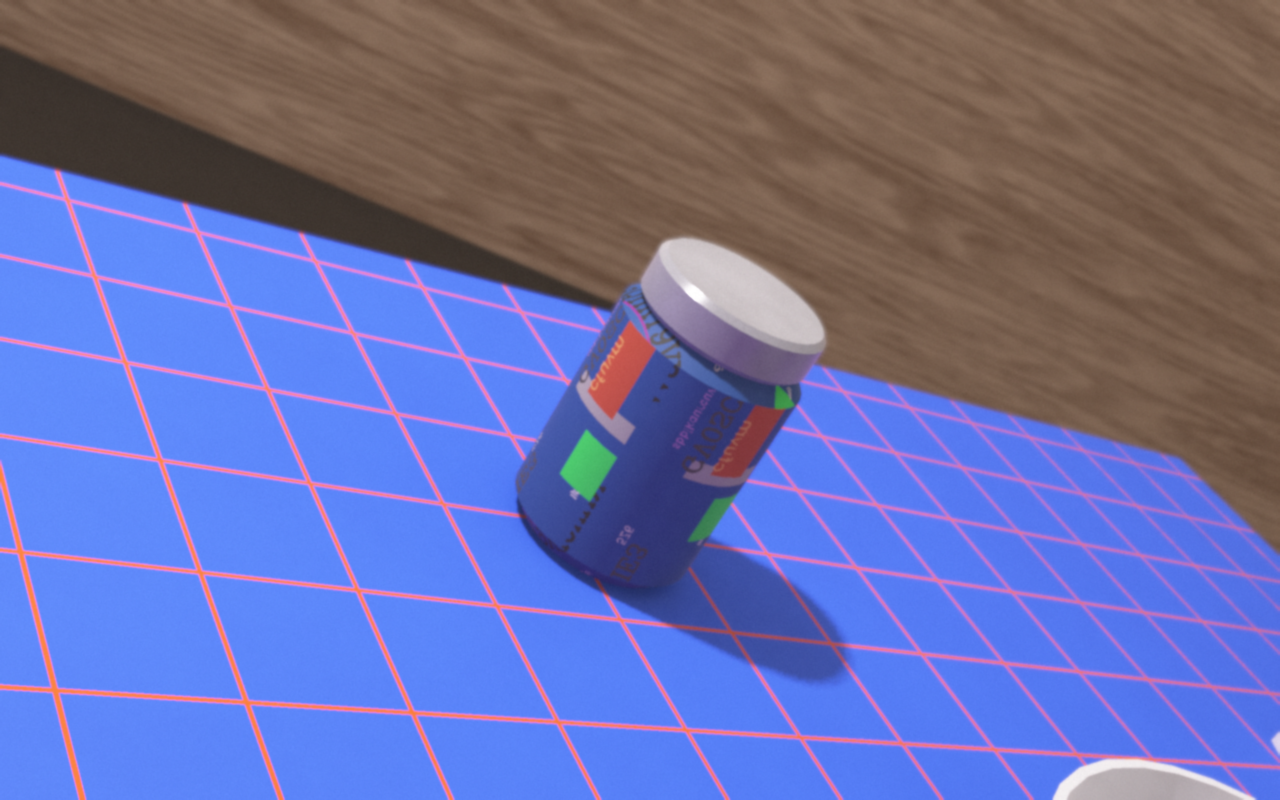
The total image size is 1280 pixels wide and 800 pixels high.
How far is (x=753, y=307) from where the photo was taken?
48.3 centimetres

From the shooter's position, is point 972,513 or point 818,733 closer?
point 818,733

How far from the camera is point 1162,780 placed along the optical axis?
0.47m

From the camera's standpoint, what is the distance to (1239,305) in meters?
3.60

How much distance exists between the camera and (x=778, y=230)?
10.902ft

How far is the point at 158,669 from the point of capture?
37.7 centimetres

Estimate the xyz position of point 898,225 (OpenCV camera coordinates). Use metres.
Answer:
(0.517, -0.349, 3.362)

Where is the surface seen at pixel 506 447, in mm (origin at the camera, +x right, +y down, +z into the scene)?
(-43, 15, 548)

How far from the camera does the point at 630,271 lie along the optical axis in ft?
10.88

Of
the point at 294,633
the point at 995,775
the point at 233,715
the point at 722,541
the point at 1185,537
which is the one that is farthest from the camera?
the point at 1185,537

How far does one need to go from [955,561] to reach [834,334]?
2.83 m

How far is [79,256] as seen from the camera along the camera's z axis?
1.673 feet

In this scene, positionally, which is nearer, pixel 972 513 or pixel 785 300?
pixel 785 300

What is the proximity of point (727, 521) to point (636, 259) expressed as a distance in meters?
2.74

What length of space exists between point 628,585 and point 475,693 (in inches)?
3.49

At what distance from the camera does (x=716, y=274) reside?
0.49m

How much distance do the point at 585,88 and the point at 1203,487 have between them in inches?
90.82
